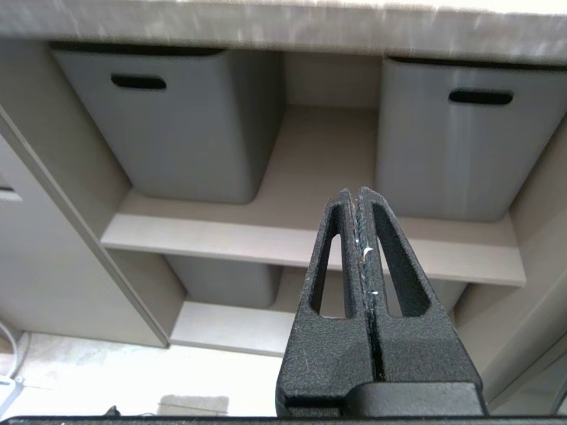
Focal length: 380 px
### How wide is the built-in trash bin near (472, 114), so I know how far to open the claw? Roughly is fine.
Around 230 millimeters

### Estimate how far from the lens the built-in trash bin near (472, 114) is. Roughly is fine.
Around 489 millimeters

